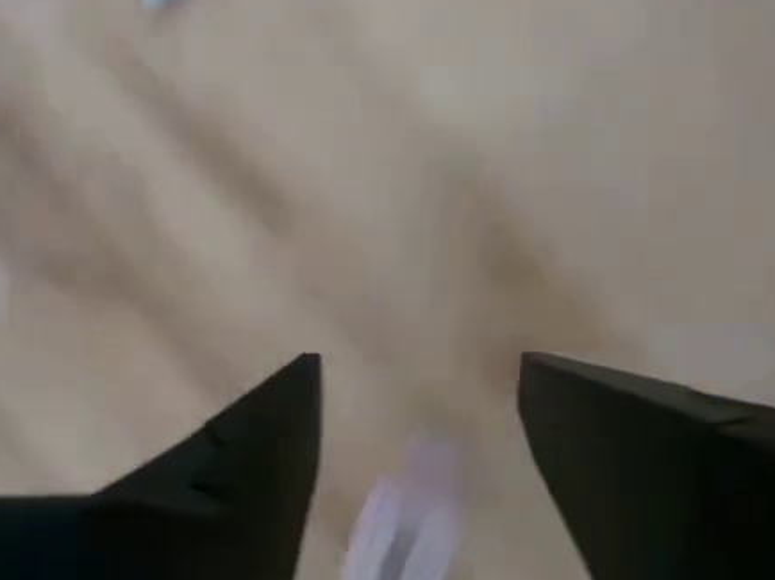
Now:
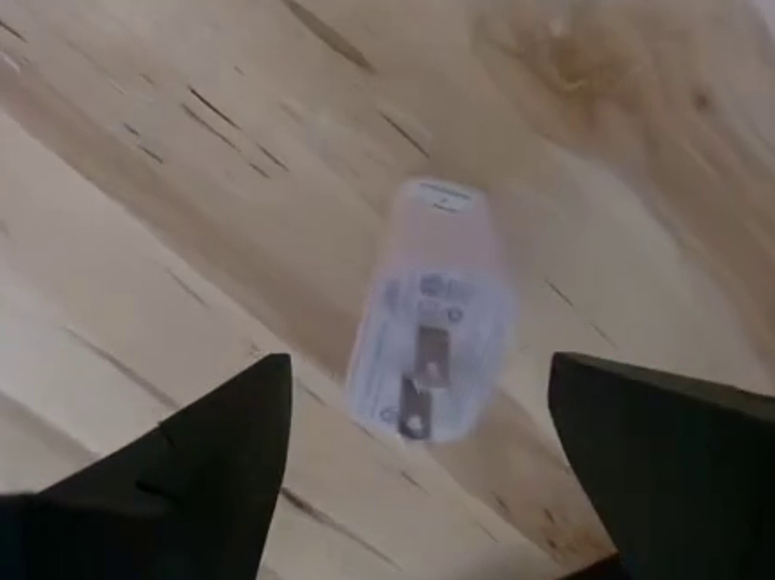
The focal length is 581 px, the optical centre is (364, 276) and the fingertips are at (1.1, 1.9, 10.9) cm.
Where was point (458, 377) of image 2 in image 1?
[421, 569]
